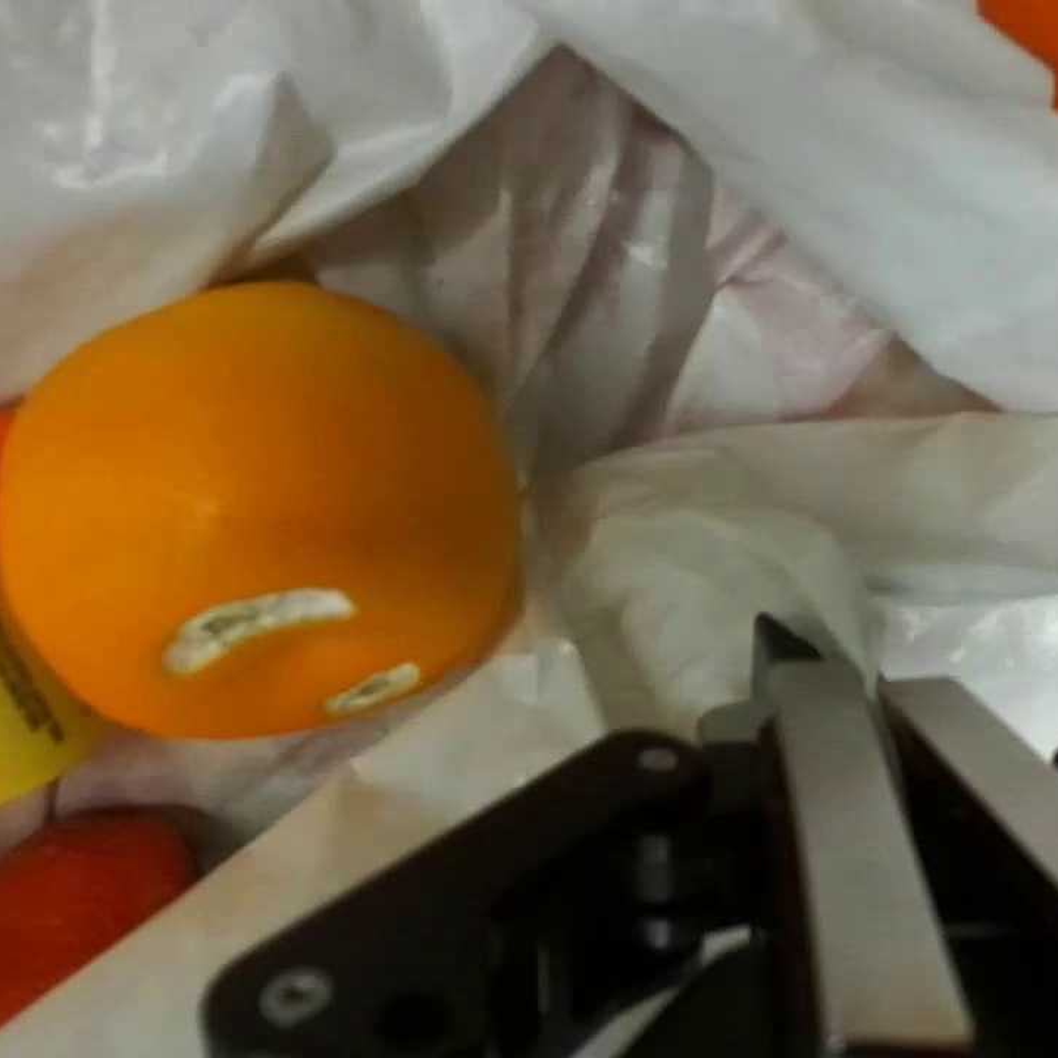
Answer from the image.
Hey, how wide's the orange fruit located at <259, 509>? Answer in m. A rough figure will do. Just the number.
0.07
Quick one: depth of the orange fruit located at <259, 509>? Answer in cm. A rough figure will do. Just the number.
14
